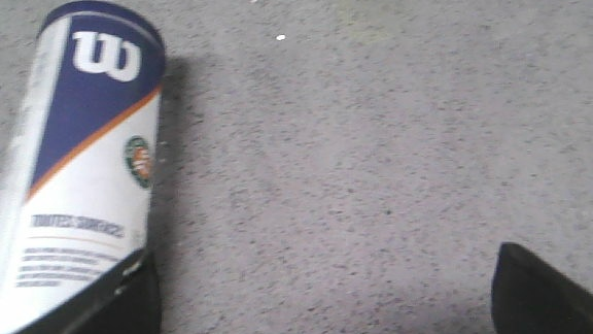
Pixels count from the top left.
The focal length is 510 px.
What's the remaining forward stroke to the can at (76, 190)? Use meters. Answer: about 0.12 meters
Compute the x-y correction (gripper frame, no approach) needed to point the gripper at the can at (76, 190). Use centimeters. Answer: left 12 centimeters and down 4 centimeters
